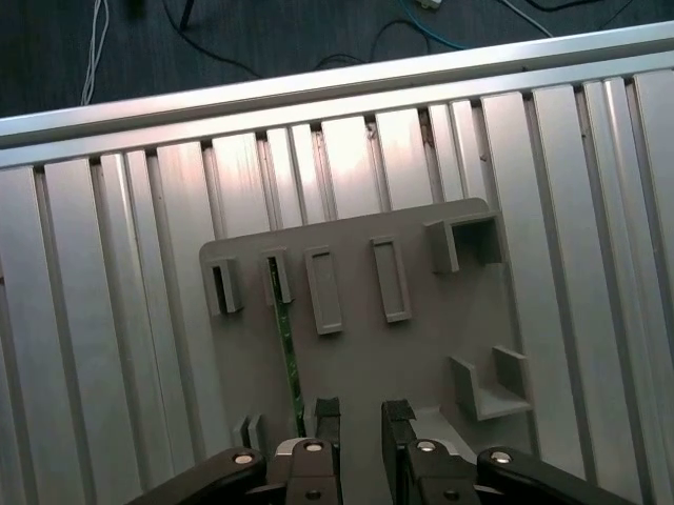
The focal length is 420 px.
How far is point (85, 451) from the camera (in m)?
0.292
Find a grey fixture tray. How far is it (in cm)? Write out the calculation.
Location: (398, 297)
Opposite edges: (222, 385), (513, 336)
Span in pixels = sqrt((513 - 222)^2 + (385 - 336)^2) = 295 px
Real span: about 20.8 cm
Distance = focal length * real span / span in pixels = 420 * 20.8 / 295 = 29.6 cm
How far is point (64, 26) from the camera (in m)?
1.131
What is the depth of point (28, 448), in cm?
28.9
